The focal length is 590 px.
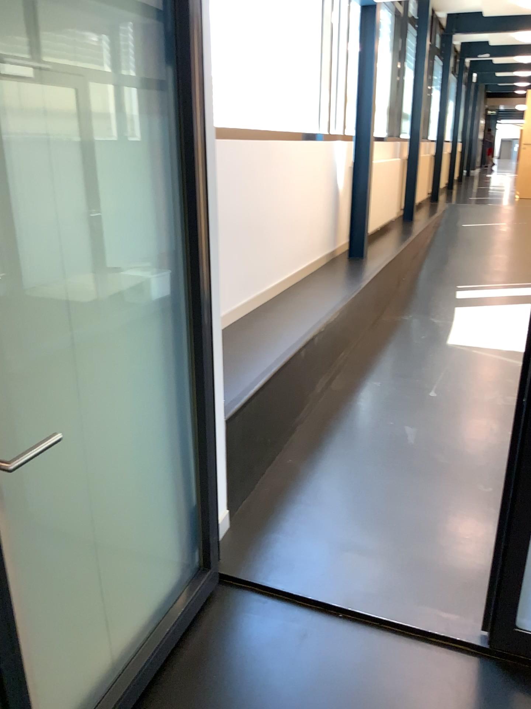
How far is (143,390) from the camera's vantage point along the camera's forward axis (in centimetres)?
176

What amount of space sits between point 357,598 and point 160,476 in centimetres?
83

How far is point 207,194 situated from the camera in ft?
6.61

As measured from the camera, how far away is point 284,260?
4.46m

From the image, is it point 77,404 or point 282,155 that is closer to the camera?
point 77,404

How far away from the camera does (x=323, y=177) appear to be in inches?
196

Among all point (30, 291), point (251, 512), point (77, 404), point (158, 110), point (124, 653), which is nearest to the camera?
point (30, 291)

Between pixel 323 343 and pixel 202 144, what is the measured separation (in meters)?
2.26

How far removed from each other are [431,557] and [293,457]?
3.07 ft

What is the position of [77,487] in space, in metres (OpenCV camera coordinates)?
(-0.48, 0.36, 1.52)

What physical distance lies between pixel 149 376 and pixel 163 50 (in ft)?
2.99

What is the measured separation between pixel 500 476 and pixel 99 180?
2307 mm

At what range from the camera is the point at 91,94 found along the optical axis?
1.39 m

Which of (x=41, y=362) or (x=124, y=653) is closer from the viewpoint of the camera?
(x=41, y=362)

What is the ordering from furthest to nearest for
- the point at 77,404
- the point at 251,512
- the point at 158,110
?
the point at 251,512, the point at 158,110, the point at 77,404

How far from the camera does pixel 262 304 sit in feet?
13.3

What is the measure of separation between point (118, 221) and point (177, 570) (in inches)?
48.7

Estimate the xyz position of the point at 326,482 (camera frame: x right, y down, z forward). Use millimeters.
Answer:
(294, 641, 2801)

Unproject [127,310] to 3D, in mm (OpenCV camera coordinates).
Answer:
(-379, -101, 1631)

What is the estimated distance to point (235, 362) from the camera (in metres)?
2.89

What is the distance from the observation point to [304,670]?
6.03 feet

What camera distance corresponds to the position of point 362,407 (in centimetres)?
361

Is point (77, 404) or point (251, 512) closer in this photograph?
point (77, 404)
